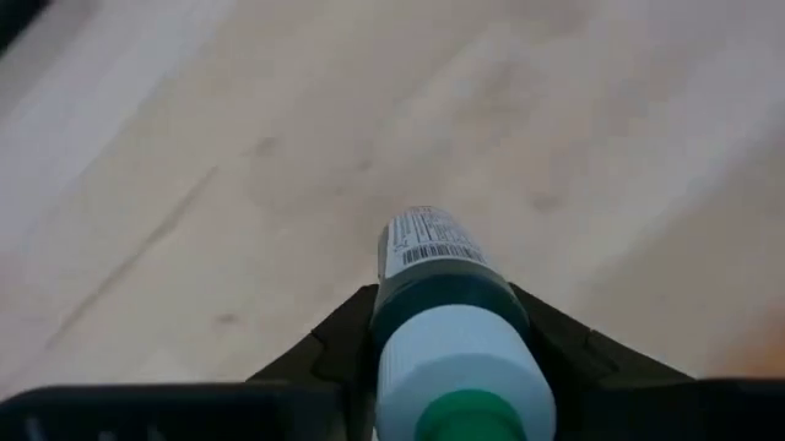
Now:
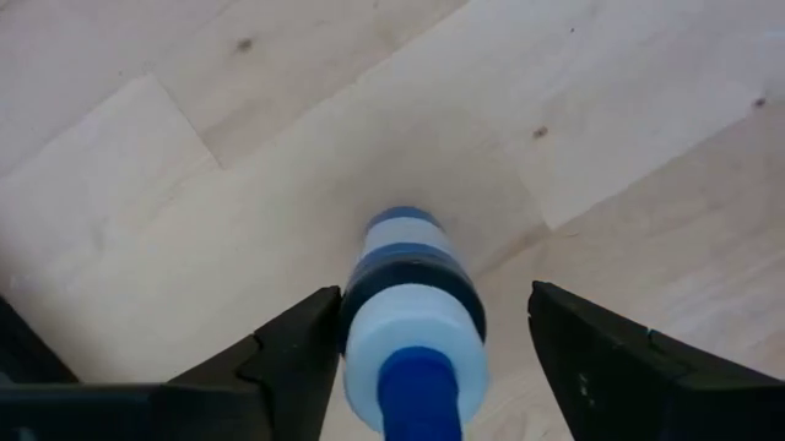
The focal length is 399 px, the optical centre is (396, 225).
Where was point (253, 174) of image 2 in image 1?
hidden
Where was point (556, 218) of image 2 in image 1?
hidden
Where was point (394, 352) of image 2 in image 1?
moved
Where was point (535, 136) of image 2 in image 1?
hidden
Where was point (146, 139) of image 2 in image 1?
hidden
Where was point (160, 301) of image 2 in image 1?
out of view
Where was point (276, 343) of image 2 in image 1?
on the gripper
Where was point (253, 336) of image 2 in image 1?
on the gripper
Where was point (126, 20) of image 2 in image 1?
[156, 321]
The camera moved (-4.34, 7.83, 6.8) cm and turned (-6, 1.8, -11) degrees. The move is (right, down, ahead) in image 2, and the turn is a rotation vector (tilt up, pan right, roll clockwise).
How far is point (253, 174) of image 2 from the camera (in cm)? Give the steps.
Same point in image 1: hidden, so can't triangulate
Estimated depth ≈ 15.5 cm
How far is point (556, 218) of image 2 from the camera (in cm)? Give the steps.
Same point in image 1: hidden, so can't triangulate
Estimated depth ≈ 16.1 cm
